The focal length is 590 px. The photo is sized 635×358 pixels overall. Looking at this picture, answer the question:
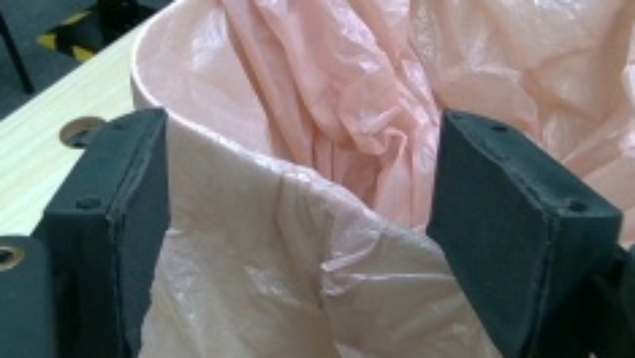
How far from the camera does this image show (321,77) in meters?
0.213

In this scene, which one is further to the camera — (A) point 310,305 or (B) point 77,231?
(A) point 310,305

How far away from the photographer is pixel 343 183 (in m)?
0.243

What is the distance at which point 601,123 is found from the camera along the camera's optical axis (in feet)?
0.767

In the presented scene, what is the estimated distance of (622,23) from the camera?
21.7cm

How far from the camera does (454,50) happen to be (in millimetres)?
240

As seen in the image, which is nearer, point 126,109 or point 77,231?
point 77,231

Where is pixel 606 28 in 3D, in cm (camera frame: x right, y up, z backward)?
(10.3, 5.4, -21.9)

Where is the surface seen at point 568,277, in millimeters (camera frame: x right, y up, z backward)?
(30, -12, -75)

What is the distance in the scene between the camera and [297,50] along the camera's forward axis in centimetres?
20.3

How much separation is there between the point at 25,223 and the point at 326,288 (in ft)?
1.426

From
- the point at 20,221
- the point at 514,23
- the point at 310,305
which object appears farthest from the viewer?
the point at 20,221

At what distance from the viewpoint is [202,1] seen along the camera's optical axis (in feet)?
0.552

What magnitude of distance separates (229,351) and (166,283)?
2.2cm

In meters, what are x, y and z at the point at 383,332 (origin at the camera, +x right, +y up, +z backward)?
(0.012, -0.030, -0.120)

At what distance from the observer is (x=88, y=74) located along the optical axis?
2.065 feet

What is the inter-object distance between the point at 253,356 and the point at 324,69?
0.109 m

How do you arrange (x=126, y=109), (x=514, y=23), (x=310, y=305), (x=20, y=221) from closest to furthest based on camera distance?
(x=310, y=305) → (x=514, y=23) → (x=20, y=221) → (x=126, y=109)

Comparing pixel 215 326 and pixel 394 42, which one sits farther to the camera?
pixel 394 42

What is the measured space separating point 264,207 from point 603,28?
0.161 metres

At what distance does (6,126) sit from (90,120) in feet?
0.274

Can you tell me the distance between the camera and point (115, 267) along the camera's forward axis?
0.242ft

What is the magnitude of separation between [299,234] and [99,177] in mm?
49
